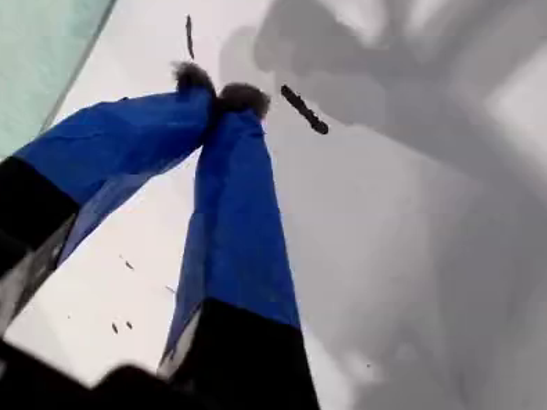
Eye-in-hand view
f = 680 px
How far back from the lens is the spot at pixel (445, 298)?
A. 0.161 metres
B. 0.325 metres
A
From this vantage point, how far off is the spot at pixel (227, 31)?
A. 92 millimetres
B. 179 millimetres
B
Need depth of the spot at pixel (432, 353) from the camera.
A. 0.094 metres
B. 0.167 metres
B
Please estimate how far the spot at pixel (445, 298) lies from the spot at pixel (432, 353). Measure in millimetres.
15 millimetres
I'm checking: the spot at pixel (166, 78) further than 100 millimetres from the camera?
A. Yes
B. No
A
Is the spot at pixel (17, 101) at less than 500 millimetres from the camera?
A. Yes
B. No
A
